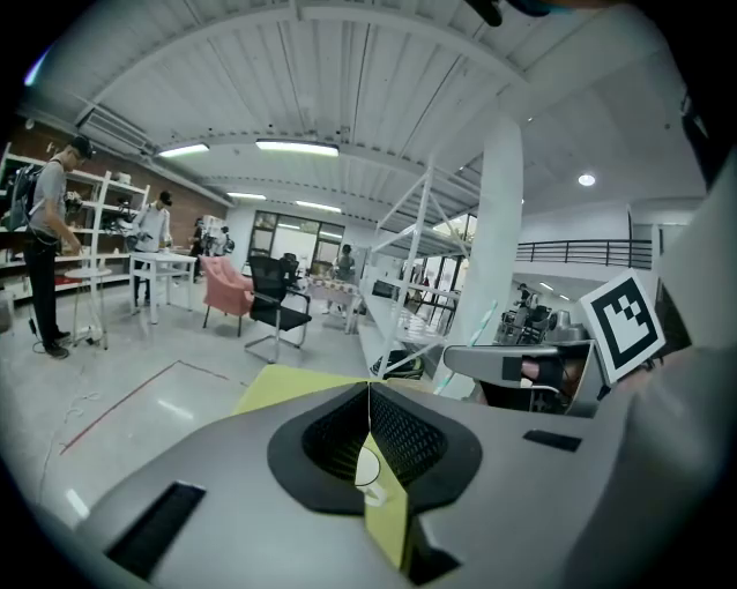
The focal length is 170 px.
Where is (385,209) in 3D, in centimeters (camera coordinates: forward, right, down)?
(418.1, 42.4, -215.8)

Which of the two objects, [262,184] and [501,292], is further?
[262,184]

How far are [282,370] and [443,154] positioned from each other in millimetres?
2827

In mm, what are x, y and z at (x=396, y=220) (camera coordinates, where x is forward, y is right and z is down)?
(2301, 391, -1033)

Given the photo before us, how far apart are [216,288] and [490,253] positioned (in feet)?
8.653

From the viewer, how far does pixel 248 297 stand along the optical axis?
1.908 meters

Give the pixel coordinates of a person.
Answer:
(45, 266)

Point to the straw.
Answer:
[471, 344]

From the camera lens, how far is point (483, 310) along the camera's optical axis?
1.028 meters

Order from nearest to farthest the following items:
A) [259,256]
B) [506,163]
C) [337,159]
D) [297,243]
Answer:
[506,163] < [259,256] < [337,159] < [297,243]

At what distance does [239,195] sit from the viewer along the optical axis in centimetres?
394.9

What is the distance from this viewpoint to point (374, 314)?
1.914 m

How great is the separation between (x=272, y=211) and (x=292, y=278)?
2.251 meters

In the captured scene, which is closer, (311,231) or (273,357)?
(273,357)

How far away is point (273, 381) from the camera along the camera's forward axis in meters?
0.465

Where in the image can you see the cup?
(366,471)

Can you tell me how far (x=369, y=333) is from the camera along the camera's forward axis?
2476 mm

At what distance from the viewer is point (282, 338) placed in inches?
78.85

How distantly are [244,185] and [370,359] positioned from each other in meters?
5.287

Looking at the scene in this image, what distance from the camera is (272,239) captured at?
4.748m
